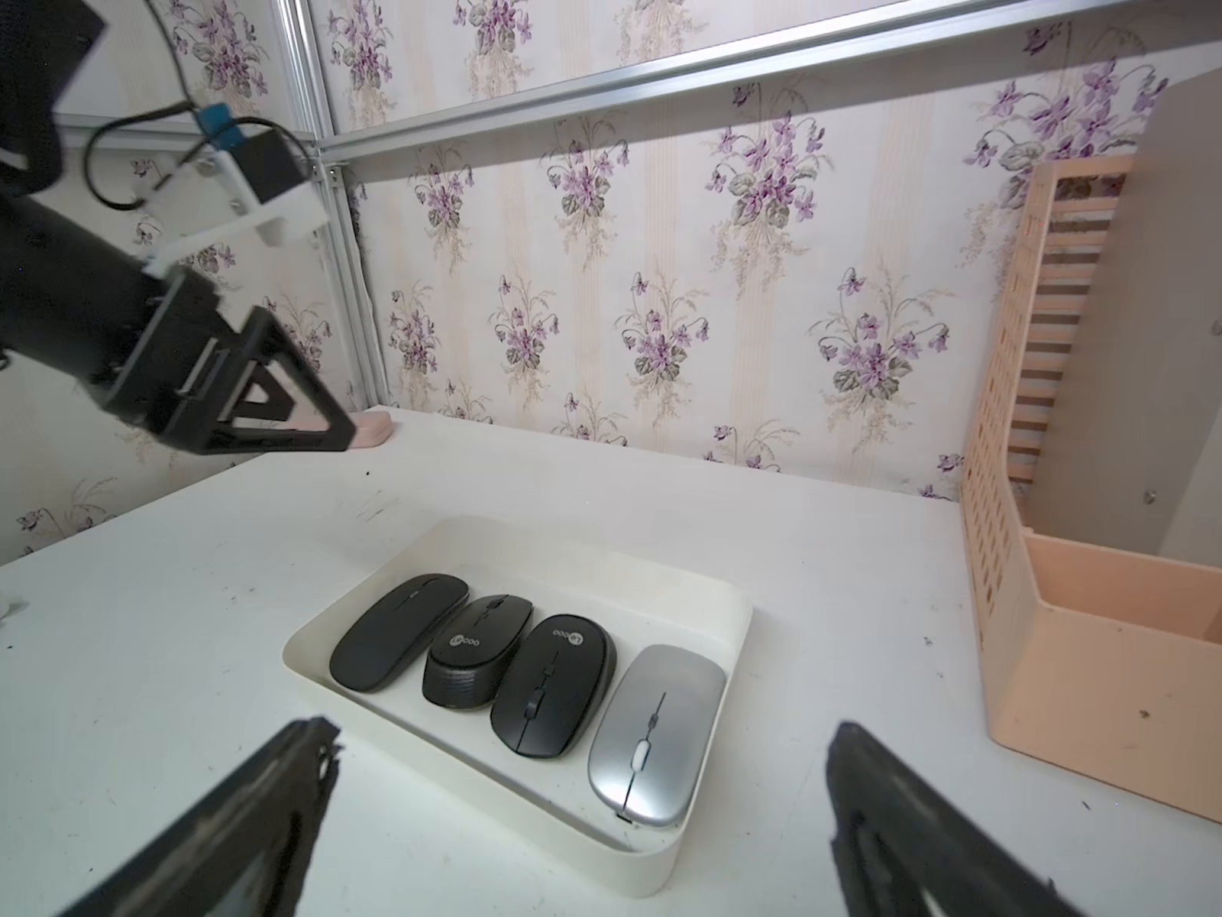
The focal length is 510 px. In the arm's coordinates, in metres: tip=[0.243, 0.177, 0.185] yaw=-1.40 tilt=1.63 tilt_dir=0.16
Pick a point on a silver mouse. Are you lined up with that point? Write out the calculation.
Silver mouse: pixel (651, 737)
Spot straight below the gripper: below the image
Gap right in the image ≈ 0.035 m
Gap up in the image ≈ 0.133 m
Image right, in the arm's axes = (cos(yaw), sin(yaw)) = (cos(-1.40), sin(-1.40)) = (0.170, -0.985)
Image up, in the arm's axes = (-sin(yaw), cos(yaw)) = (0.985, 0.170)
Move = gap right × image right + gap up × image up = 0.035 × (0.170, -0.985) + 0.133 × (0.985, 0.170) = (0.137, -0.012) m
New position = tip + move = (0.243, 0.177) + (0.137, -0.012) = (0.380, 0.165) m
Distance to move = √(0.137² + (-0.012)²) = 0.138 m
Lined up (within 0.02 m)? 0.138 ≥ 0.02, so no
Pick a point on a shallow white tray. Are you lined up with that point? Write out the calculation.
Shallow white tray: pixel (651, 603)
Spot straight below the gripper: below the image
Gap right in the image ≈ 0.053 m
Gap up in the image ≈ 0.249 m
Image right, in the arm's axes = (cos(yaw), sin(yaw)) = (cos(-1.40), sin(-1.40)) = (0.170, -0.985)
Image up, in the arm's axes = (-sin(yaw), cos(yaw)) = (0.985, 0.170)
Move = gap right × image right + gap up × image up = 0.053 × (0.170, -0.985) + 0.249 × (0.985, 0.170) = (0.254, -0.010) m
New position = tip + move = (0.243, 0.177) + (0.254, -0.010) = (0.497, 0.167) m
Distance to move = √(0.254² + (-0.010)²) = 0.254 m
Lined up (within 0.02 m)? 0.254 ≥ 0.02, so no
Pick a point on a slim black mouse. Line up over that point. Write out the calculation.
Slim black mouse: pixel (560, 673)
Spot straight below the gripper: below the image
Gap right in the image ≈ -0.015 m
Gap up in the image ≈ 0.179 m
Image right, in the arm's axes = (cos(yaw), sin(yaw)) = (cos(-1.40), sin(-1.40)) = (0.170, -0.985)
Image up, in the arm's axes = (-sin(yaw), cos(yaw)) = (0.985, 0.170)
Move = gap right × image right + gap up × image up = -0.015 × (0.170, -0.985) + 0.179 × (0.985, 0.170) = (0.174, 0.045) m
New position = tip + move = (0.243, 0.177) + (0.174, 0.045) = (0.417, 0.222) m
Distance to move = √(0.174² + 0.045²) = 0.180 m
Lined up to begin with (within 0.02 m)? 0.180 ≥ 0.02, so no
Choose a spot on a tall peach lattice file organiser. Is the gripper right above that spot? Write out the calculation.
Tall peach lattice file organiser: pixel (1135, 651)
Spot straight below the gripper: below the image
Gap right in the image ≈ 0.246 m
Gap up in the image ≈ 0.111 m
Image right, in the arm's axes = (cos(yaw), sin(yaw)) = (cos(-1.40), sin(-1.40)) = (0.170, -0.985)
Image up, in the arm's axes = (-sin(yaw), cos(yaw)) = (0.985, 0.170)
Move = gap right × image right + gap up × image up = 0.246 × (0.170, -0.985) + 0.111 × (0.985, 0.170) = (0.151, -0.223) m
New position = tip + move = (0.243, 0.177) + (0.151, -0.223) = (0.394, -0.046) m
Distance to move = √(0.151² + (-0.223)²) = 0.269 m
Lined up (within 0.02 m)? 0.269 ≥ 0.02, so no
